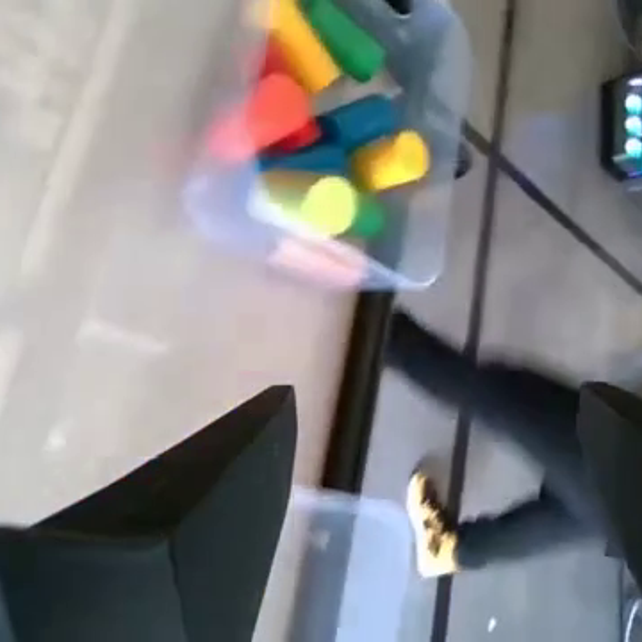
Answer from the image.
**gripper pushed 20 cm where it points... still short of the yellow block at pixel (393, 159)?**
yes

